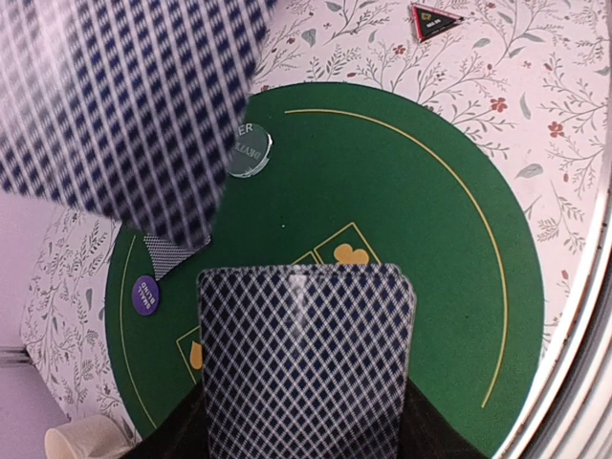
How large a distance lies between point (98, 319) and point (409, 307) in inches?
17.27

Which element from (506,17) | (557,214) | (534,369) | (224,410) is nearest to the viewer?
(224,410)

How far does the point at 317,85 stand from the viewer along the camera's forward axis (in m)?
0.332

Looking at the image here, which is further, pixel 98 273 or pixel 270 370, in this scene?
pixel 98 273

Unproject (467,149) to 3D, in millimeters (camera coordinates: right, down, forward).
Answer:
(147, -68, 264)

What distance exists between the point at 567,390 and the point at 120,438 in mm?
493

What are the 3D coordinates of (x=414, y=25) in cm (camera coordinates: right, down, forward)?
(12.8, -23.0, 31.2)

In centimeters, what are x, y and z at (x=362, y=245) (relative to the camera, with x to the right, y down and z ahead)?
(5.1, 1.7, 27.7)

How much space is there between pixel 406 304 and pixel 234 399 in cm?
4.9

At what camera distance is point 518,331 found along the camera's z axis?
0.707ft

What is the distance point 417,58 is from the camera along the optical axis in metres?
0.302

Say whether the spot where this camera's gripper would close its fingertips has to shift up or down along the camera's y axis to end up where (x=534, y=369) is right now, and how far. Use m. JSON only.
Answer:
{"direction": "down", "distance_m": 0.066}

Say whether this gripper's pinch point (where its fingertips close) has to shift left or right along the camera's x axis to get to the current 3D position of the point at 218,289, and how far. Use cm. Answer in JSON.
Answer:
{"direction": "left", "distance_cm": 2.1}

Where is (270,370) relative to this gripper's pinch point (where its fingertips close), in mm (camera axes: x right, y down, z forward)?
(-8, -17, -21)

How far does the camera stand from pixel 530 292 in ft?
0.719

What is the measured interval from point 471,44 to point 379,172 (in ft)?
0.617

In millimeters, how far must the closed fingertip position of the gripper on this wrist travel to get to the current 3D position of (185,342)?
263

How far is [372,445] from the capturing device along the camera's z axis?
7.0 centimetres

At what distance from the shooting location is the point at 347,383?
7.2 centimetres

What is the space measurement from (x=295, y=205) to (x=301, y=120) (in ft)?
0.305

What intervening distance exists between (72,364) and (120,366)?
13.3 centimetres

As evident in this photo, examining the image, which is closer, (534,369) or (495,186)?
(534,369)

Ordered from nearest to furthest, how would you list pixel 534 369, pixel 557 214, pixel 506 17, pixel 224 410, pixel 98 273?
pixel 224 410
pixel 534 369
pixel 557 214
pixel 506 17
pixel 98 273

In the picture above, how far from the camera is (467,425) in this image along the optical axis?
21.0cm

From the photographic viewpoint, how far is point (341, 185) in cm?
29.6

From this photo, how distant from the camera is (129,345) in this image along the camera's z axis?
13.41 inches
